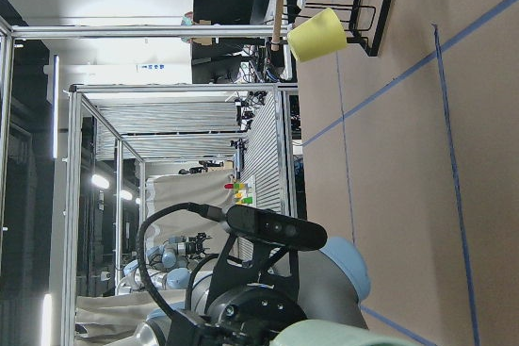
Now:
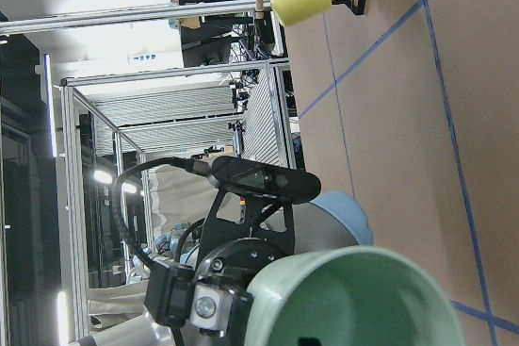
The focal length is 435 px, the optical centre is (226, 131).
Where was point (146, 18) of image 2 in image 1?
[161, 35]
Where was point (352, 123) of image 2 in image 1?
[357, 160]
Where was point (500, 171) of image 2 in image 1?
[501, 228]
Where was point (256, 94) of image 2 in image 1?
[261, 115]
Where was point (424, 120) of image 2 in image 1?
[429, 167]
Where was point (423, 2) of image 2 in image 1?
[437, 54]
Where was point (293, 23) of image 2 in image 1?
[307, 59]
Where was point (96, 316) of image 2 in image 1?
[83, 325]
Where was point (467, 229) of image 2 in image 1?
[464, 280]
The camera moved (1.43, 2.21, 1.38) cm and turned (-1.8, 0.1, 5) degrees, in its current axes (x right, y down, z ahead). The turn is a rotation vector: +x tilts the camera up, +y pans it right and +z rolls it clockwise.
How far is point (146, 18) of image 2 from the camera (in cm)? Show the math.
Same point in image 1: (161, 35)
Lens distortion: small
Without the rotation = (161, 35) rotated by (1.8, -0.1, -5) degrees = (151, 27)
Disparity in y = 27 − 18 = 9 px, too small to triangulate
Depth by eye ≈ 136.2 cm
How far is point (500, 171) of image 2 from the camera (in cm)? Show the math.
Same point in image 1: (501, 228)
Lens distortion: small
Without the rotation = (501, 228) rotated by (1.8, -0.1, -5) degrees = (505, 190)
Disparity in y = 190 − 171 = 19 px
Pixels from centre = 190 − 131 = 59 px
Depth = (focal length × move down − pixels from centre × move ahead) / disparity = (435 × 2.21 − 59 × 1.38) / 19 = (961.35 − 81.42) / 19 = 879.93 / 19 = 46.3 cm
